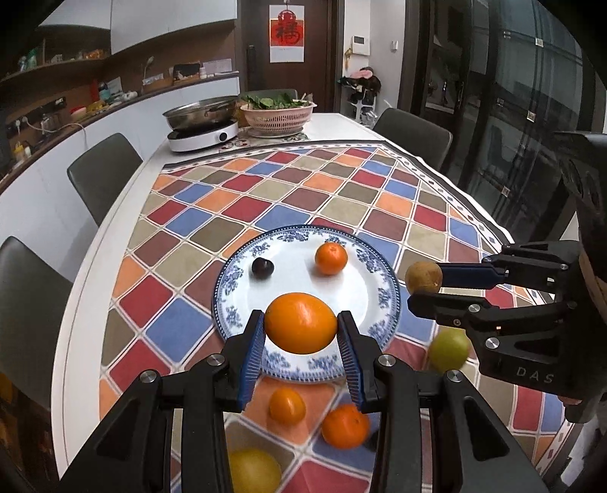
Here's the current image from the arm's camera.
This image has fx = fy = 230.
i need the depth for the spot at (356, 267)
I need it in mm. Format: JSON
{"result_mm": 295}
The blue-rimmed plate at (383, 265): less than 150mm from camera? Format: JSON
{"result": false}
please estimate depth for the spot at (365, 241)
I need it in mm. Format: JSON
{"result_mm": 339}
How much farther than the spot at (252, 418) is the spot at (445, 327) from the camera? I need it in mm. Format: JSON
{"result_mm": 60}
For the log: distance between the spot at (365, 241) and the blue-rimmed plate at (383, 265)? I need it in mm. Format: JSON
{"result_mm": 65}
